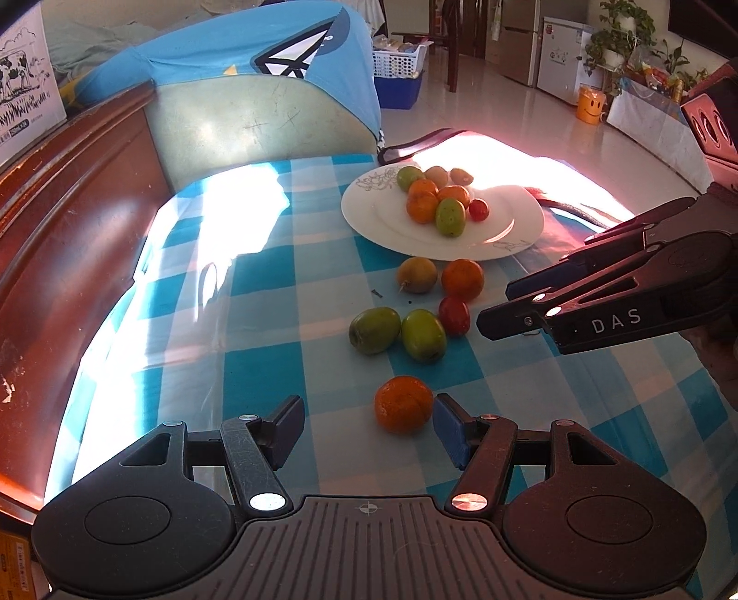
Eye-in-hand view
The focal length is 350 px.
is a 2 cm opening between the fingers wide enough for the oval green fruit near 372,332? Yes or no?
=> no
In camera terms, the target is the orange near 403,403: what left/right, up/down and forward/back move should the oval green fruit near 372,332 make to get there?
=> 1.6 cm right, 3.6 cm down, 3.5 cm back
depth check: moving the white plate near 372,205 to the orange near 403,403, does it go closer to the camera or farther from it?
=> closer
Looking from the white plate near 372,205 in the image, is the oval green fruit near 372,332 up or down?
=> down
